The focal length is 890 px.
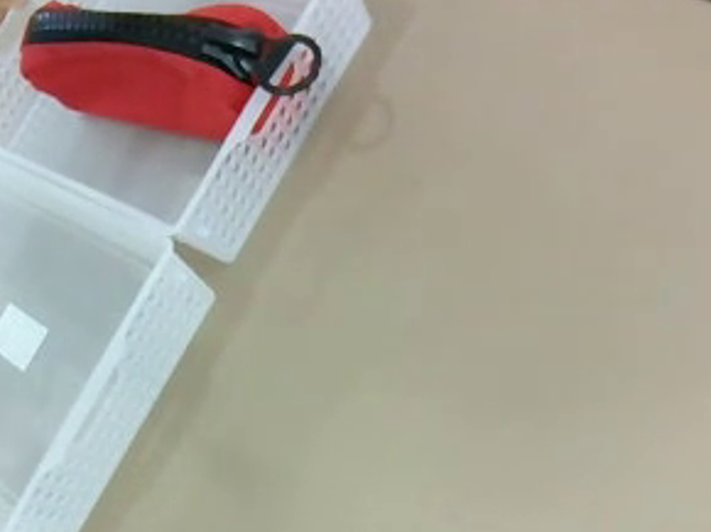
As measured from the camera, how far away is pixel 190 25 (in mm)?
523

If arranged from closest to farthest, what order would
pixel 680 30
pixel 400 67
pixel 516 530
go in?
pixel 516 530, pixel 680 30, pixel 400 67

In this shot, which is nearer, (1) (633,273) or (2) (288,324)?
(1) (633,273)

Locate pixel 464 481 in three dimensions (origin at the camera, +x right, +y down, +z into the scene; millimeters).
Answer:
(59, 111, 455)

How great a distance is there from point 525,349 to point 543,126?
5.33 inches

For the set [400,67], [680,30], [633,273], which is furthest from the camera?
[400,67]

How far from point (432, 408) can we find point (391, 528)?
0.068 meters

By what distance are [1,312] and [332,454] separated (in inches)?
11.42

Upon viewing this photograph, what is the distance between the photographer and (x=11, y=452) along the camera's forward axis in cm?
56.8

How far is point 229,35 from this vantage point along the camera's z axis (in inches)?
20.31

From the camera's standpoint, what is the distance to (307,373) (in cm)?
51.3

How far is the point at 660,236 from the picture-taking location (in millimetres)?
468

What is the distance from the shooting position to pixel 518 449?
0.452m

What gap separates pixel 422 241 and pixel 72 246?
26.0 cm

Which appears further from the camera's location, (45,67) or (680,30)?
(45,67)

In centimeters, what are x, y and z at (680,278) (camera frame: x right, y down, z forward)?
(17.4, 0.4, 45.5)

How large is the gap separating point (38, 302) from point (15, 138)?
0.163 m

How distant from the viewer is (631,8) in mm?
526

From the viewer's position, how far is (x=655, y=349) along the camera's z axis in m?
0.446

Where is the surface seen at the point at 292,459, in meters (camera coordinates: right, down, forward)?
(-0.034, 0.109, 0.495)

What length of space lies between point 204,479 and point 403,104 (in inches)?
10.32

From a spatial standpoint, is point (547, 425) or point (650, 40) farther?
point (650, 40)

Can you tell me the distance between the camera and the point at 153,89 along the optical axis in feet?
1.922
